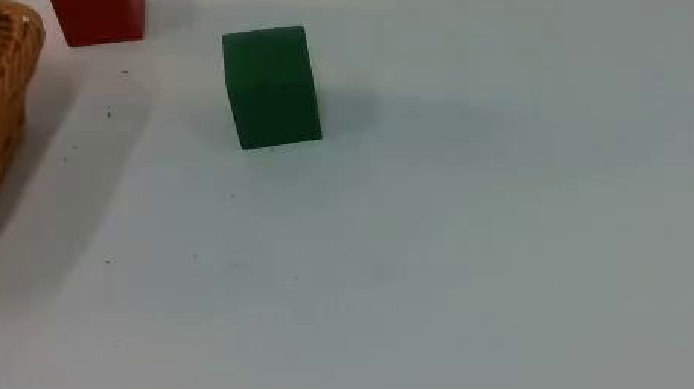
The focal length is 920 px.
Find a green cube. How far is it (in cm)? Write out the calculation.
Pixel: (267, 63)
Edges: (262, 30), (279, 143)
Size in the image = √((279 − 262)² + (143 − 30)²) = 114 px
Actual size ≈ 6.6 cm
Depth = focal length × actual size / size in the image = 920 × 6.6 / 114 = 53.3 cm
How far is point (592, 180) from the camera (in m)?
0.539
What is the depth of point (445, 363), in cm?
45.7
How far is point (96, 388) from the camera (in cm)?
45.0
